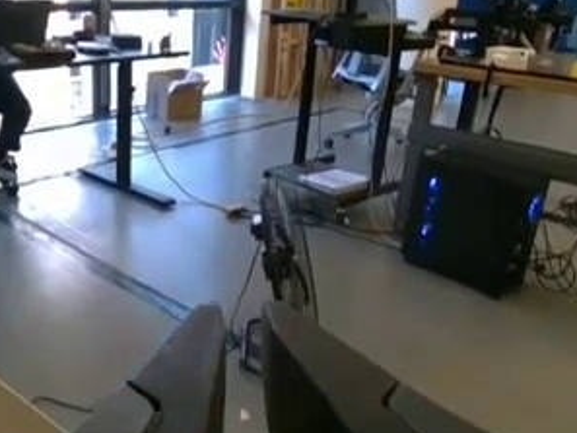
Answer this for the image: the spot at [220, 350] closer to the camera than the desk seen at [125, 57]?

yes

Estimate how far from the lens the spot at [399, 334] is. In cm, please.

231.5

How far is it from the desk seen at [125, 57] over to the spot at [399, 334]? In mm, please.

1635

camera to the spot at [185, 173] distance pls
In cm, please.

369.5

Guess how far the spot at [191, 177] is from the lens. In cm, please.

362.9

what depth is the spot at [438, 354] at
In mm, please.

2238

